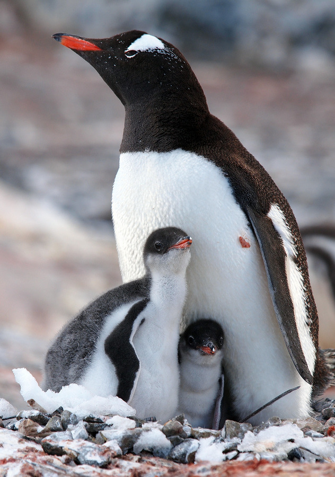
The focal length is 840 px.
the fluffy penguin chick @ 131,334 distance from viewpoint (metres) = 1.29
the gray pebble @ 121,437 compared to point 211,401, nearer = gray pebble @ 121,437
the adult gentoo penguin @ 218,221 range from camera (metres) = 1.39
